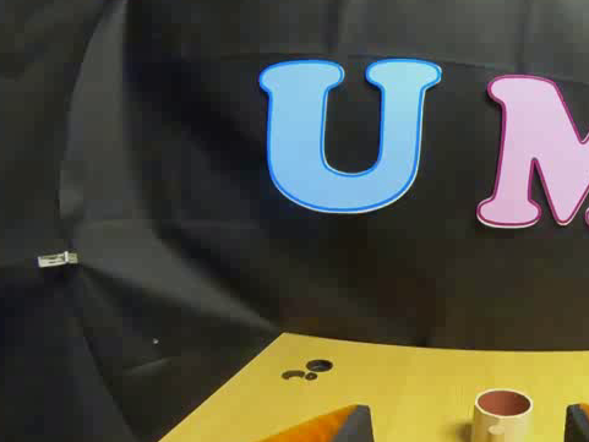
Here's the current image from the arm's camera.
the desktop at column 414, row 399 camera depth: 22.1 inches.
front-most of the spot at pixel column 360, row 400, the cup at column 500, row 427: The cup at column 500, row 427.
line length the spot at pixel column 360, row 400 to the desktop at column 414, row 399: 3.5 inches.
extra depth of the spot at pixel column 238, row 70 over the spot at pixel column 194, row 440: 9.1 inches.
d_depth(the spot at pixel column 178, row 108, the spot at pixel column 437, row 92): 6.5 inches.
